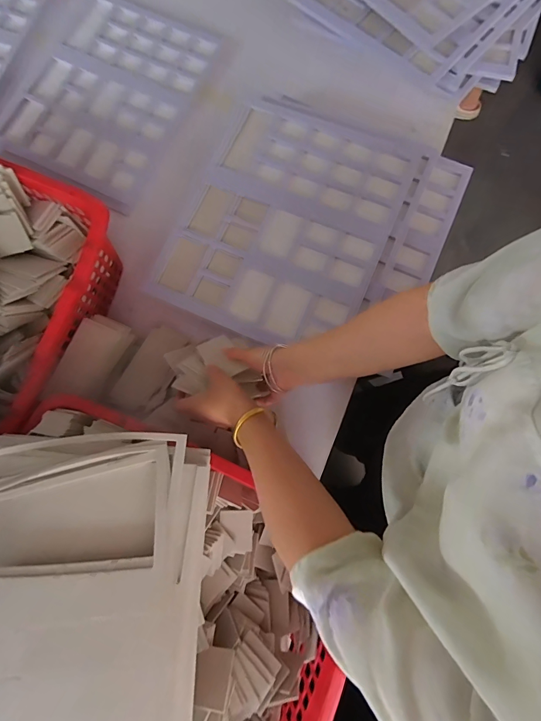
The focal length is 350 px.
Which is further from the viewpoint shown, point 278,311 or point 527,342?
point 278,311

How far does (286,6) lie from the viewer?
2.257ft

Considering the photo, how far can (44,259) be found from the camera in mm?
566

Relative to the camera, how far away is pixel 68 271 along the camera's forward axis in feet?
1.819

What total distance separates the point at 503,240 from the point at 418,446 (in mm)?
1948

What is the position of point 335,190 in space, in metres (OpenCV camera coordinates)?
(0.114, -0.301, 0.616)

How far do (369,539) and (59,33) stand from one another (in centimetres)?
111.5

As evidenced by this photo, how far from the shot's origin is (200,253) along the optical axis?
610 mm

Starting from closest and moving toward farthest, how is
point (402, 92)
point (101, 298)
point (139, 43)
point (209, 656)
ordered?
1. point (209, 656)
2. point (101, 298)
3. point (402, 92)
4. point (139, 43)

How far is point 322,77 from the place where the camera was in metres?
0.714

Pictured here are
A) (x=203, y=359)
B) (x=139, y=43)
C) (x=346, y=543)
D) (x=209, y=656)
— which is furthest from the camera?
(x=139, y=43)

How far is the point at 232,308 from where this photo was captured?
23.34 inches

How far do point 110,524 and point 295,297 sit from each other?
0.407 m

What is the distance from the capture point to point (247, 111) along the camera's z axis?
25.30 inches

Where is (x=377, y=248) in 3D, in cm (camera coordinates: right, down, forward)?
(18.2, -19.2, 59.6)

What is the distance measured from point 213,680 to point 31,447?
335 millimetres

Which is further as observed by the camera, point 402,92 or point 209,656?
point 402,92

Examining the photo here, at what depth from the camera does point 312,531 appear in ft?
1.158

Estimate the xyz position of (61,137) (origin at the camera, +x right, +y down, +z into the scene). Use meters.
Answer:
(-0.424, -0.454, 0.712)

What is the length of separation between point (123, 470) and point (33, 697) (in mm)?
193

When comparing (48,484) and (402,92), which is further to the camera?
(402,92)

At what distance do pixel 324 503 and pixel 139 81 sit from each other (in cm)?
88.5

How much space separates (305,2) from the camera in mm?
678
